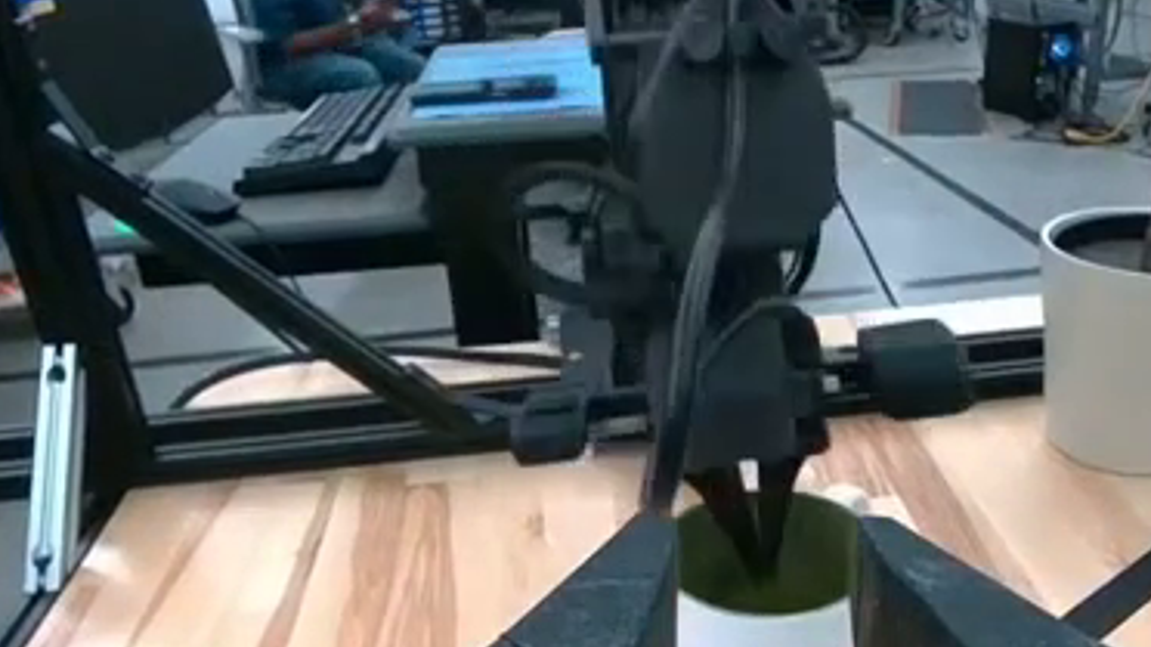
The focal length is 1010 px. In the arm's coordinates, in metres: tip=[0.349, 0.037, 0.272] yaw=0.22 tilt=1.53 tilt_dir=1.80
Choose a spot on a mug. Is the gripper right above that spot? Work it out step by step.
Mug: at (768, 642)
Where the gripper would land: below the picture
Offset right in the picture ≈ 0.011 m
Offset up in the picture ≈ 0.220 m
Picture right, in the arm's axes = (cos(yaw), sin(yaw)) = (cos(0.22), sin(0.22)) = (0.976, 0.218)
Picture up, in the arm's axes = (-sin(yaw), cos(yaw)) = (-0.218, 0.976)
Move = offset right * picture right + offset up * picture up = 0.011 * (0.976, 0.218) + 0.220 * (-0.218, 0.976) = (-0.037, 0.217) m
New position = tip + move = (0.349, 0.037) + (-0.037, 0.217) = (0.312, 0.254) m
Length of the move = sqrt((-0.037)^2 + 0.217^2) = 0.220 m
Lined up (within 0.02 m)? 0.220 >= 0.02, so no
